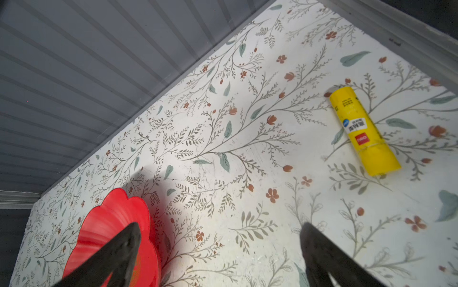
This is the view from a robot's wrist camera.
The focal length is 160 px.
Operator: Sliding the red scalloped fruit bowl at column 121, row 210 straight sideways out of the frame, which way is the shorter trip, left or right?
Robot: Left.
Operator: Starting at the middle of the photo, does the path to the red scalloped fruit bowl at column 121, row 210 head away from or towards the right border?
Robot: Away from.
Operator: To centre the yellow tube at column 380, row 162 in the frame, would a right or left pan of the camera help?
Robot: Right.
